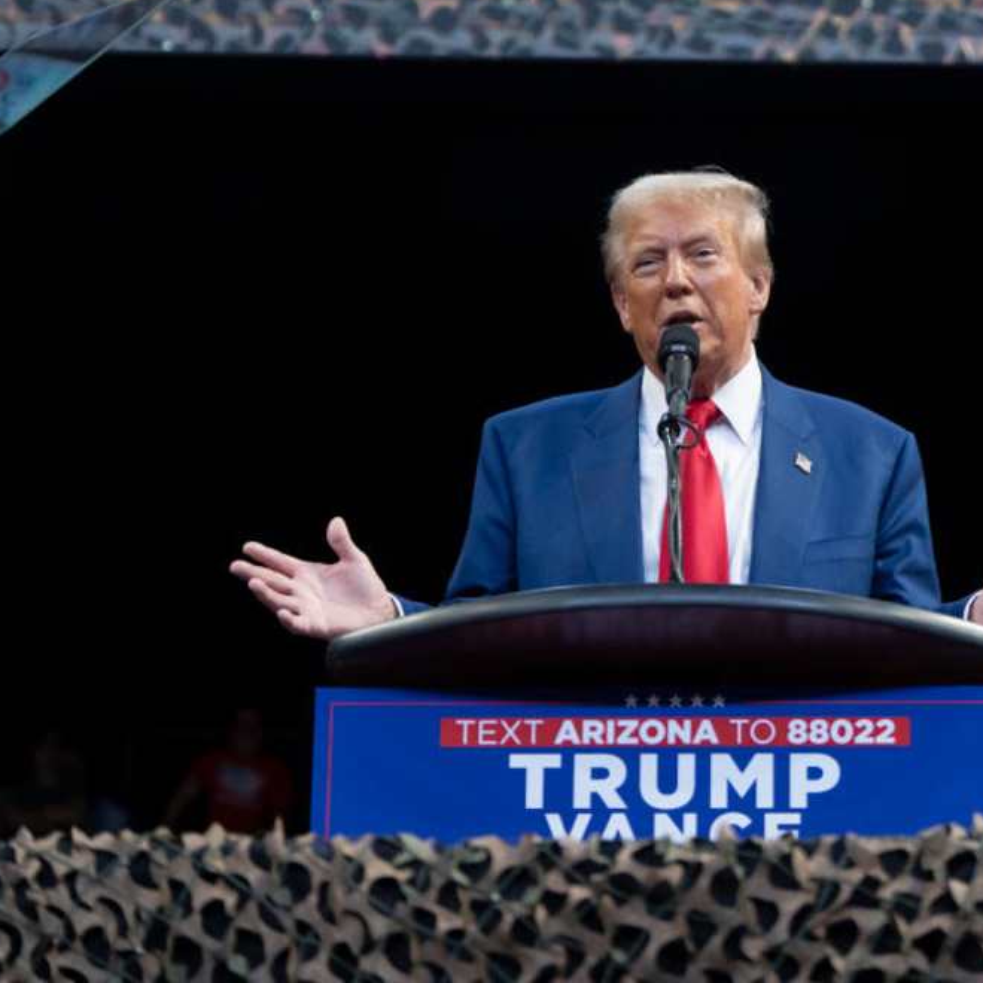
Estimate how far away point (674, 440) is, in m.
4.586
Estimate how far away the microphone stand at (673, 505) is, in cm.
454.2
